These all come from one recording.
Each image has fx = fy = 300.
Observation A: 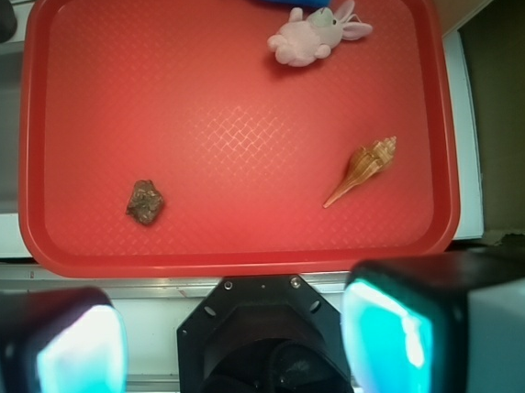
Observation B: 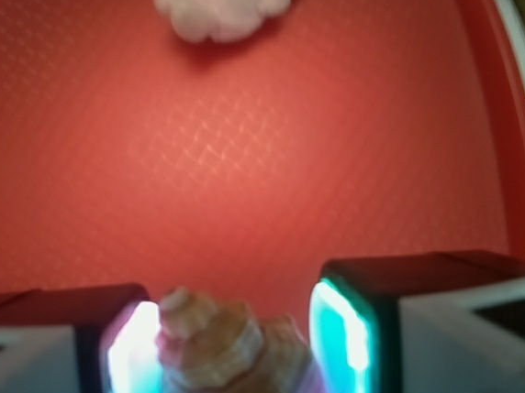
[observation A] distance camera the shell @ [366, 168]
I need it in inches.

approx. 10.3 in

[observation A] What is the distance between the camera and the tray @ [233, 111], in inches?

approx. 11.2 in

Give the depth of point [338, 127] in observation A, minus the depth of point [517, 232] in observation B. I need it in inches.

5.2 in

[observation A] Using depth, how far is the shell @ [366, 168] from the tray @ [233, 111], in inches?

approx. 5.1 in

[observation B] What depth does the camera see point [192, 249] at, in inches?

approx. 6.0 in

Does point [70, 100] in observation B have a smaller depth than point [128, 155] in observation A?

yes

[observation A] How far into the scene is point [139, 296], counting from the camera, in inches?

approx. 10.5 in

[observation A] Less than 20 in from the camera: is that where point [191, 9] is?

yes

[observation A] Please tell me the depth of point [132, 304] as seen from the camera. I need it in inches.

approx. 10.5 in

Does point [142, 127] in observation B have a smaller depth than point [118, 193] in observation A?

yes

